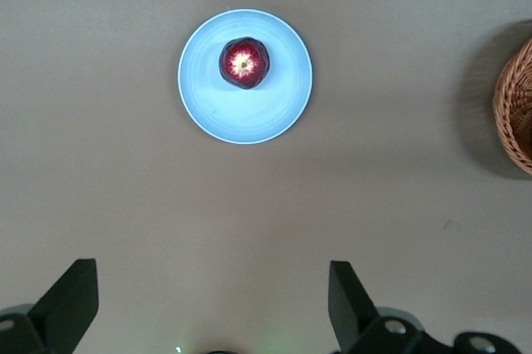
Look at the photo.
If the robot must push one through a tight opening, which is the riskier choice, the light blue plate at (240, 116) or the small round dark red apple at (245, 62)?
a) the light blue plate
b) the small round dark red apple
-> a
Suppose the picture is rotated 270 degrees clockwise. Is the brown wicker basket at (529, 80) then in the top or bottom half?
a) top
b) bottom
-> a
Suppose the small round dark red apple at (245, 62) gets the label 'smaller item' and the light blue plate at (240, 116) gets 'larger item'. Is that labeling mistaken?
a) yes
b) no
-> b
